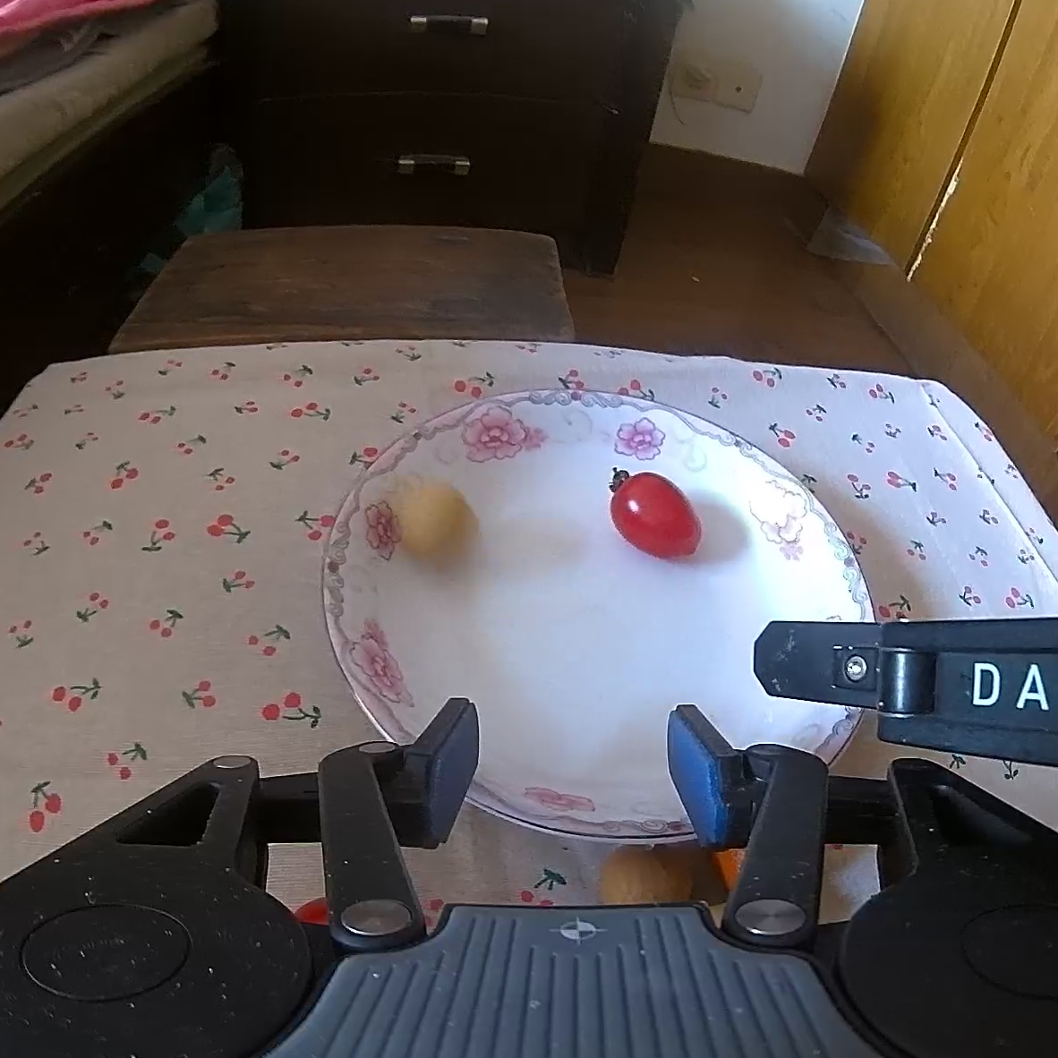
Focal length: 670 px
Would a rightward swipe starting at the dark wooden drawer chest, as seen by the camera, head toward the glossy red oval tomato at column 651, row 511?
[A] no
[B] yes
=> [B]
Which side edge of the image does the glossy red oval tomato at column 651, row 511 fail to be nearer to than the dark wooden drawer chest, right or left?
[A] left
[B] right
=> [A]
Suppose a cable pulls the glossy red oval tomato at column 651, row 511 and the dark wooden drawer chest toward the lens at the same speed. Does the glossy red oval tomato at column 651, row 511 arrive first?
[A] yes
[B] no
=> [A]
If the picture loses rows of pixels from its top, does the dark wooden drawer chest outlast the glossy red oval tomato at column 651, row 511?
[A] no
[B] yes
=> [A]
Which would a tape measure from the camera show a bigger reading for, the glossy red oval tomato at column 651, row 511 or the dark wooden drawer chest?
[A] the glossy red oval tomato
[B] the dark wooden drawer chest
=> [B]
